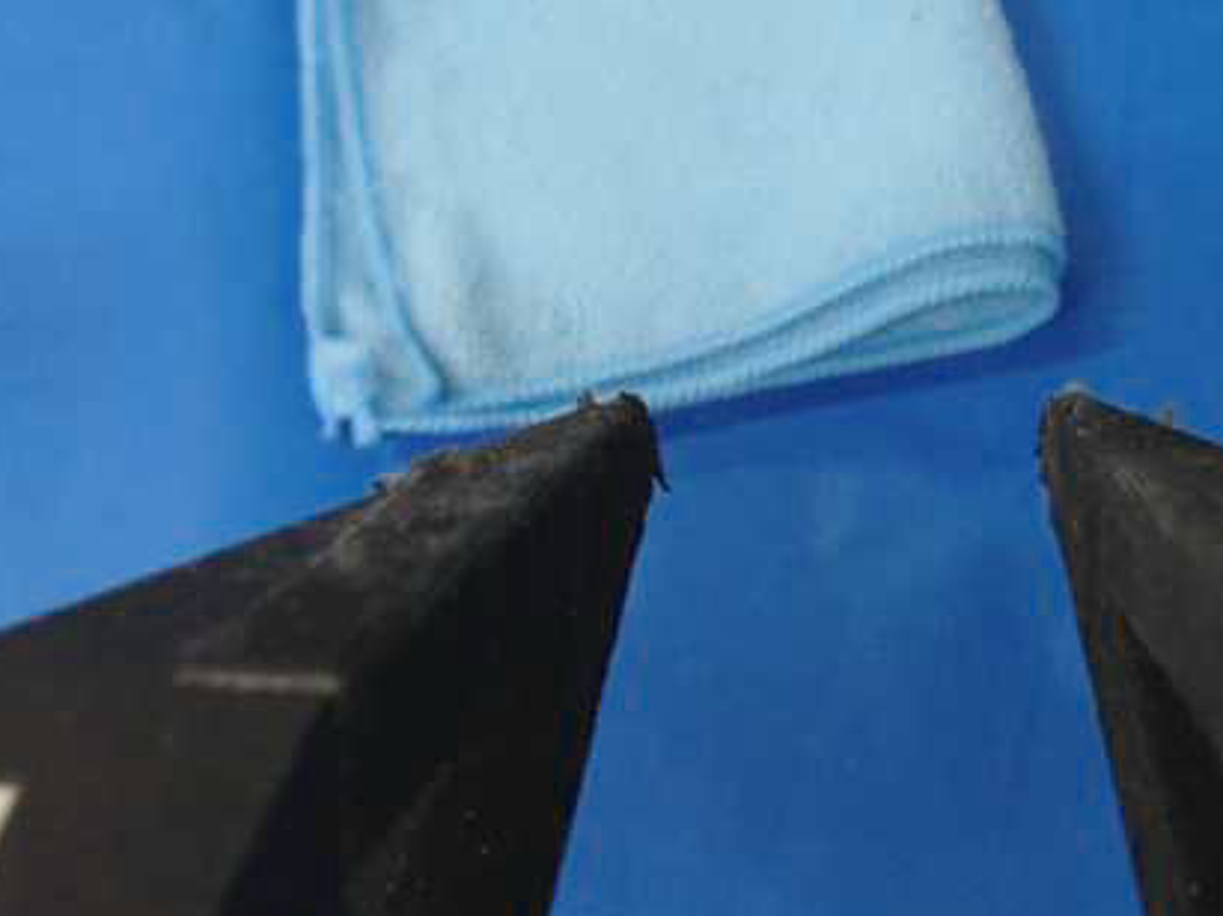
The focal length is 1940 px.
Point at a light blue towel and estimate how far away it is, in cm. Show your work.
Location: (671, 129)
Endpoints: (307, 165), (1009, 48)
Size in the image = √((1009 − 307)² + (165 − 48)²) = 712 px
Actual size ≈ 14.5 cm
Distance from the camera = focal length × actual size / size in the image = 1940 × 14.5 / 712 = 39.5 cm
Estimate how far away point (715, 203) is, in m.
0.377
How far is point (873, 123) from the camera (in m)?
0.382
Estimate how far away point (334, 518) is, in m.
0.116
